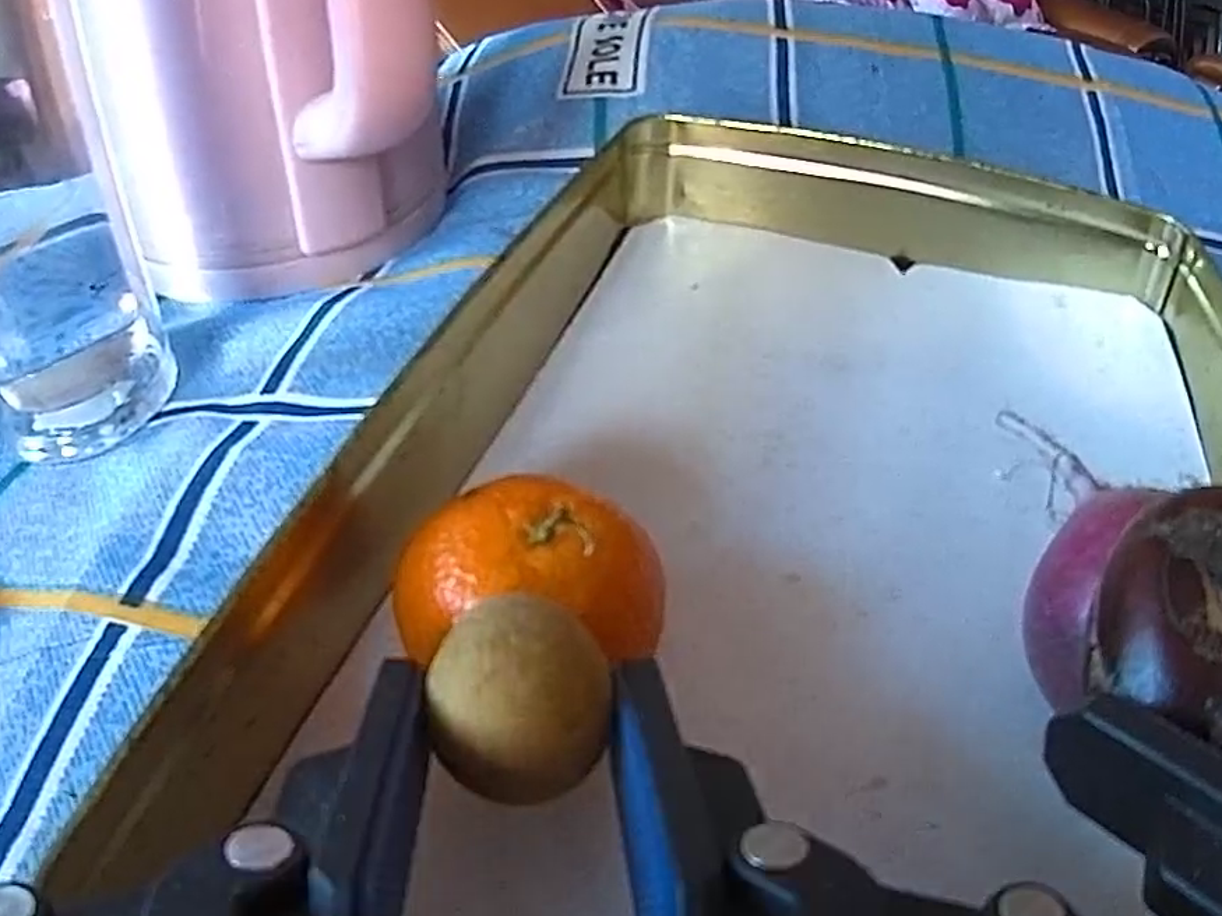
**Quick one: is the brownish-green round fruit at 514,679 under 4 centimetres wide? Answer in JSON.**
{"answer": true}

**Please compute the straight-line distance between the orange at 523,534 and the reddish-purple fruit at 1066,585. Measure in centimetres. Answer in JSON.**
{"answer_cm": 9.6}

